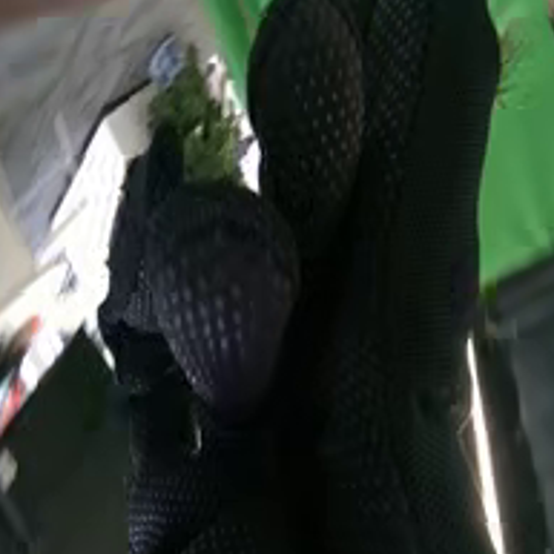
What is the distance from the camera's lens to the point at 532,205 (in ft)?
3.841

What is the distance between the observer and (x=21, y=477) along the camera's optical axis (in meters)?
0.562

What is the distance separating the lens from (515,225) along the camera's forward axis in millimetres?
1211

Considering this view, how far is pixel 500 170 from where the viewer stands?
118.1 centimetres

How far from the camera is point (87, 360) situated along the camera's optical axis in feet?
2.120

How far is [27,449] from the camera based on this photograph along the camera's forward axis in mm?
572

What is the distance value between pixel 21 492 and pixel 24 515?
0.023 meters

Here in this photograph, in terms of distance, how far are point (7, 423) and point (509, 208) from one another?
1512 millimetres

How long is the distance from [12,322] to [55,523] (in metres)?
0.219

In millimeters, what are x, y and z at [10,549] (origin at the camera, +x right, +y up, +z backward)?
(-459, -264, -537)

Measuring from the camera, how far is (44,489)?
0.572m

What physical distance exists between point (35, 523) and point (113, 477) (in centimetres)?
12.9

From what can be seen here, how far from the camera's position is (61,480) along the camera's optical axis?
1.925 feet

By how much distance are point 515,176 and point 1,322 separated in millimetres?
1464

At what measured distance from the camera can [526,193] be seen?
45.97 inches

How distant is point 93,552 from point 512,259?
1.444 metres

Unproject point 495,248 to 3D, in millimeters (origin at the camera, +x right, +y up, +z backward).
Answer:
(840, 62, -1260)

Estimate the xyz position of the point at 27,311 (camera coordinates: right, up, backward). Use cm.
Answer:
(-43.8, -3.4, -55.3)
